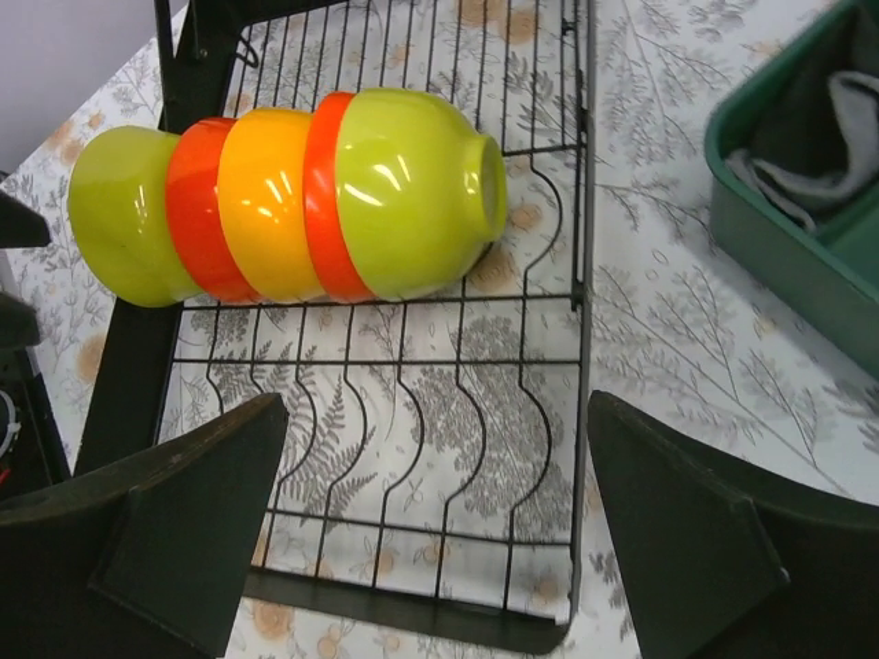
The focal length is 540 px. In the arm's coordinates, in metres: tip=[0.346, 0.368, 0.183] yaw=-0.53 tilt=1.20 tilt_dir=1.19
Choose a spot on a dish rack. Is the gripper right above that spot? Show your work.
Dish rack: pixel (426, 507)
Going straight down, the gripper lands at: (538, 453)
Gap right in the image: about -0.066 m
Gap up in the image: about -0.029 m
Image right, in the arm's axes = (cos(yaw), sin(yaw)) = (cos(-0.53), sin(-0.53)) = (0.863, -0.506)
Image up, in the arm's axes = (-sin(yaw), cos(yaw)) = (0.506, 0.863)
Move = gap right * image right + gap up * image up = -0.066 * (0.863, -0.506) + (-0.029) * (0.506, 0.863) = (-0.072, 0.008) m
New position = tip + move = (0.346, 0.368) + (-0.072, 0.008) = (0.274, 0.376) m
Distance to move = sqrt((-0.072)^2 + 0.008^2) = 0.072 m
Lined up (within 0.02 m)? 0.072 >= 0.02, so no
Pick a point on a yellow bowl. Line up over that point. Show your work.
Yellow bowl: pixel (264, 150)
Going straight down, the gripper lands at: (538, 453)
Gap right in the image: about -0.109 m
Gap up in the image: about 0.140 m
Image right, in the arm's axes = (cos(yaw), sin(yaw)) = (cos(-0.53), sin(-0.53)) = (0.863, -0.506)
Image up, in the arm's axes = (-sin(yaw), cos(yaw)) = (0.506, 0.863)
Move = gap right * image right + gap up * image up = -0.109 * (0.863, -0.506) + 0.140 * (0.506, 0.863) = (-0.023, 0.176) m
New position = tip + move = (0.346, 0.368) + (-0.023, 0.176) = (0.323, 0.544) m
Distance to move = sqrt((-0.023)^2 + 0.176^2) = 0.177 m
Already lined up (within 0.02 m)? 0.177 >= 0.02, so no
